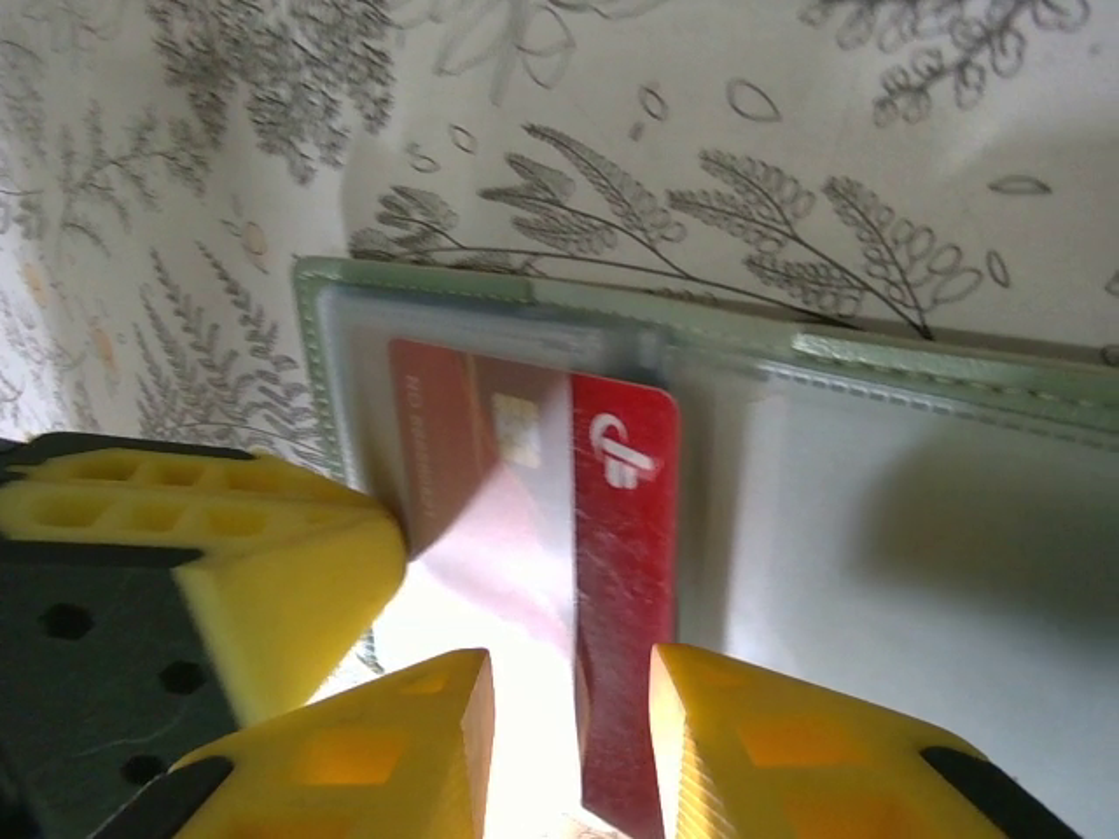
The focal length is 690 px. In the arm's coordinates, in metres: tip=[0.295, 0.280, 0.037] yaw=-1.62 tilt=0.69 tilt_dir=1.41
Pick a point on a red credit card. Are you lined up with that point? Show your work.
Red credit card: at (621, 577)
Going straight down, the gripper lands at: (633, 624)
Offset right in the picture ≈ -0.001 m
Offset up in the picture ≈ 0.007 m
Picture right, in the arm's axes = (cos(yaw), sin(yaw)) = (cos(-1.62), sin(-1.62)) = (-0.049, -0.999)
Picture up, in the arm's axes = (-sin(yaw), cos(yaw)) = (0.999, -0.049)
Move = offset right × picture right + offset up × picture up = -0.001 × (-0.049, -0.999) + 0.007 × (0.999, -0.049) = (0.007, 0.001) m
New position = tip + move = (0.295, 0.280) + (0.007, 0.001) = (0.302, 0.281) m
Length of the move = √(0.007² + 0.001²) = 0.007 m
Lined up (within 0.02 m)? 0.007 < 0.02, so yes
